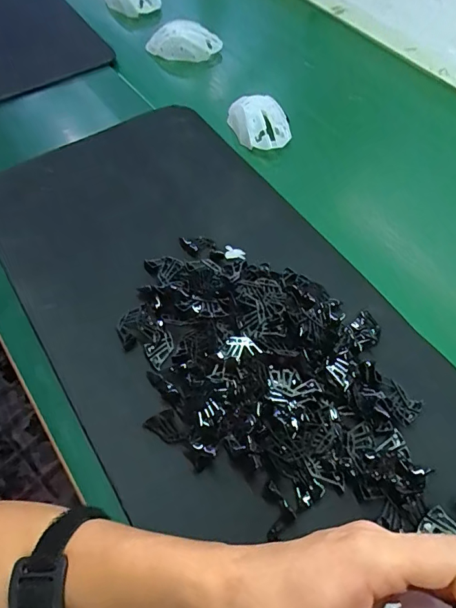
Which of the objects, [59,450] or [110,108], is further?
[110,108]

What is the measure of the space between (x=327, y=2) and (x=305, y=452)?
33.42 inches

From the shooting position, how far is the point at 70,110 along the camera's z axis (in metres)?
0.612

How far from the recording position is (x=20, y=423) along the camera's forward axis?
2.818 ft

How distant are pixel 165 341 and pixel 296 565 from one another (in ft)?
0.744

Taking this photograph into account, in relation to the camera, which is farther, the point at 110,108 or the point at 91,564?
the point at 110,108

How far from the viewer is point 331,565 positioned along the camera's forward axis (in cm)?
19.0

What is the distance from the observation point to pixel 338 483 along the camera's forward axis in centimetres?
32.3

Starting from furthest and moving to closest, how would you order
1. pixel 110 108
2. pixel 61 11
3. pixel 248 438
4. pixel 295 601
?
pixel 110 108 > pixel 61 11 > pixel 248 438 > pixel 295 601

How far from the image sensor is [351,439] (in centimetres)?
33.7

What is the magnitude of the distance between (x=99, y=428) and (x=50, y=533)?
99 mm

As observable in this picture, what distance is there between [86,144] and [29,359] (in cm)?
29.1

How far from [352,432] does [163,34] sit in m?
0.681

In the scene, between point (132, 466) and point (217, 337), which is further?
point (217, 337)

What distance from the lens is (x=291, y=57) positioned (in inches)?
49.57

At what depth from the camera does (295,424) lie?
33.9cm

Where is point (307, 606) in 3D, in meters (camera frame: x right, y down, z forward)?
(0.035, 0.132, 0.185)

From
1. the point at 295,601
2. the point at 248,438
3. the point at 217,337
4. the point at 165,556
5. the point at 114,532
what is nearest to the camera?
the point at 295,601

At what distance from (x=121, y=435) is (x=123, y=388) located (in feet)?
0.133

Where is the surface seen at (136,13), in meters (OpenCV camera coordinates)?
(-0.166, -0.527, 0.769)

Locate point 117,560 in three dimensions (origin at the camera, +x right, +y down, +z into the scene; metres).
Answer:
(-0.062, 0.145, 0.239)

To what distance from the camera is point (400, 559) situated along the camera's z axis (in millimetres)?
183

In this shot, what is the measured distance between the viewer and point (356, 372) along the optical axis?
364mm
